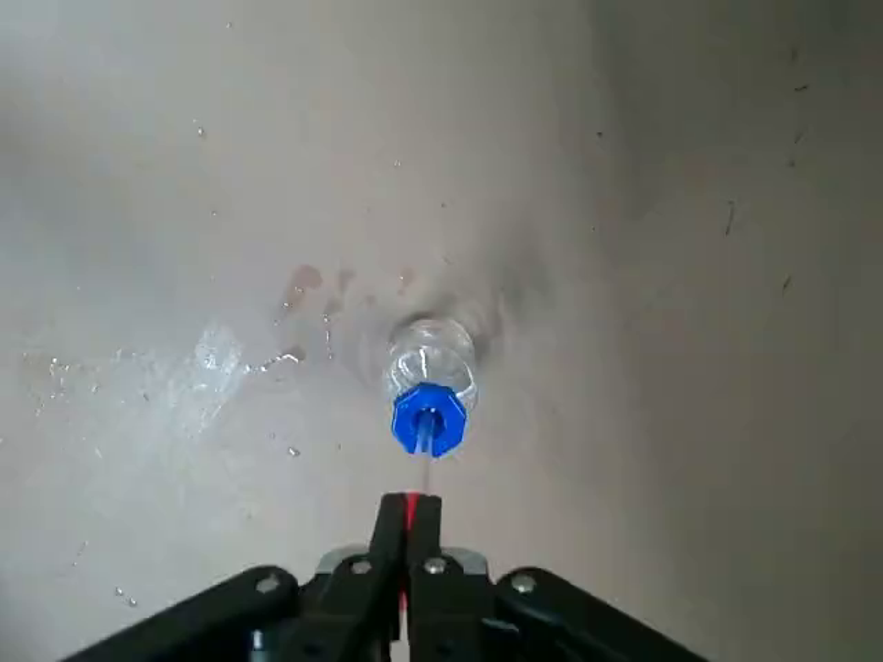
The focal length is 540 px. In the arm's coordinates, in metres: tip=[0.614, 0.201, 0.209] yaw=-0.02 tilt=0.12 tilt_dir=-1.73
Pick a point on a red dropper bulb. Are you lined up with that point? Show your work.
Red dropper bulb: at (410, 508)
Where the gripper would land: (429, 402)
Offset right in the image ≈ 0.001 m
Offset up in the image ≈ 0.013 m (measured in the arm's xy plane; from this camera angle, the point appears below the landing spot)
Image right, in the arm's axes = (cos(yaw), sin(yaw)) = (cos(-0.02), sin(-0.02)) = (1.000, -0.020)
Image up, in the arm's axes = (-sin(yaw), cos(yaw)) = (0.020, 1.000)
Move = offset right * image right + offset up * image up = 0.001 * (1.000, -0.020) + 0.013 * (0.020, 1.000) = (0.001, 0.013) m
New position = tip + move = (0.614, 0.201) + (0.001, 0.013) = (0.615, 0.214) m
Distance to move = sqrt(0.001^2 + 0.013^2) = 0.013 m
Lined up (within 0.02 m)? 0.013 < 0.02, so yes
